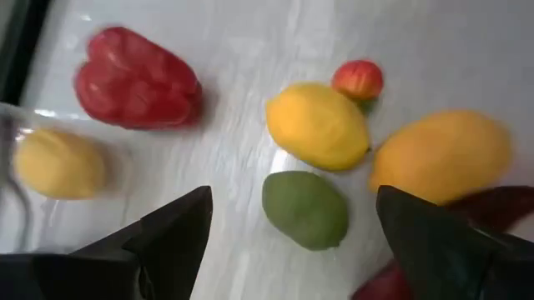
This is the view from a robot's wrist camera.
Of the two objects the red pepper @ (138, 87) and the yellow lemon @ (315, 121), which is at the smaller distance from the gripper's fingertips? yellow lemon
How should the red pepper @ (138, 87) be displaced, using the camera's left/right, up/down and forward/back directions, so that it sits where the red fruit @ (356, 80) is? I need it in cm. right: 14.1, up: 0.4, back: 0.1
